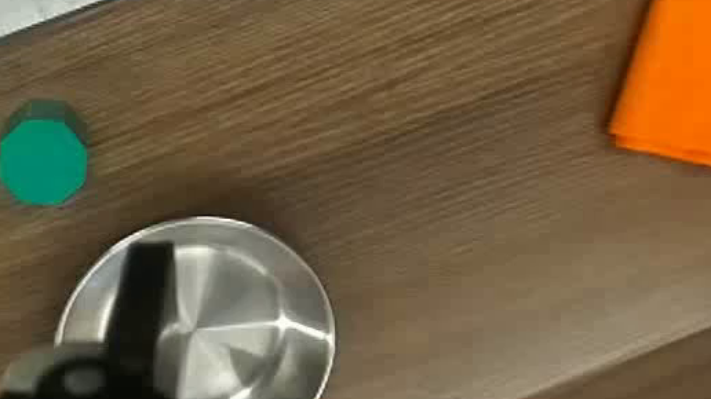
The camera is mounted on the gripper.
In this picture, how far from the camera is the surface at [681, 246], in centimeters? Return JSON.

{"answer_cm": 57.6}

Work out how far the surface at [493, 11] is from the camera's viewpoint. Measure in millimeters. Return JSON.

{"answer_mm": 504}

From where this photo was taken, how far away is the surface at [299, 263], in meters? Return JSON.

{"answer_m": 0.493}

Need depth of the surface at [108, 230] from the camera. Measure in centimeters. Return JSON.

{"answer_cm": 49.0}

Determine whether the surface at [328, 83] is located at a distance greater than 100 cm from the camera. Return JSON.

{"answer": false}

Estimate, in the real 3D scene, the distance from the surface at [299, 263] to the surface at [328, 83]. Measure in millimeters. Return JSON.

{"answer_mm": 90}

